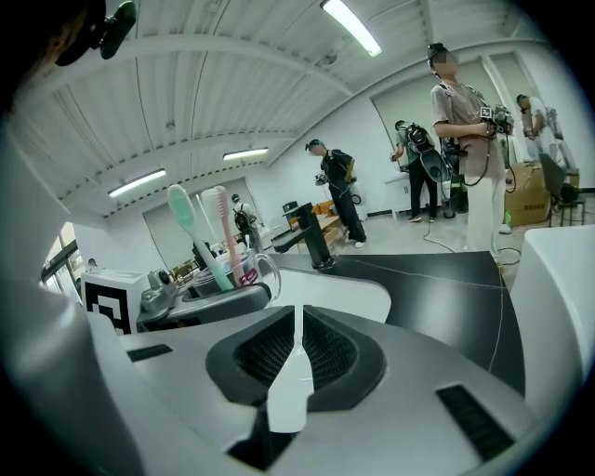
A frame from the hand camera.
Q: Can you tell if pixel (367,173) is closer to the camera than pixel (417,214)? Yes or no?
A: No.
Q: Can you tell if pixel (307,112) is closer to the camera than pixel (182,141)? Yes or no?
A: No.
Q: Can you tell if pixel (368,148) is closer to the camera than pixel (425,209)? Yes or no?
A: No.
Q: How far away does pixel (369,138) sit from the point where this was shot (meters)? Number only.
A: 2.52
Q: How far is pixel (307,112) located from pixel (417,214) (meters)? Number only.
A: 3.23
